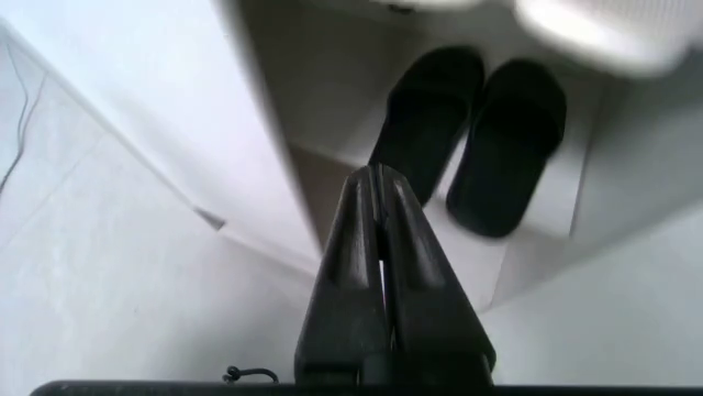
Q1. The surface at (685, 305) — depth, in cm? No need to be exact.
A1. 62 centimeters, roughly.

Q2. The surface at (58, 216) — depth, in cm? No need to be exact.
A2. 86 centimeters, roughly.

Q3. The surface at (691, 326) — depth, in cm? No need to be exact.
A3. 61 centimeters, roughly.

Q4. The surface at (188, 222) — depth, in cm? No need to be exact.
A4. 82 centimeters, roughly.

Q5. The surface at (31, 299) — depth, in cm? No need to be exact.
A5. 79 centimeters, roughly.

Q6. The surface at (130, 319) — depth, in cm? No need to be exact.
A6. 74 centimeters, roughly.

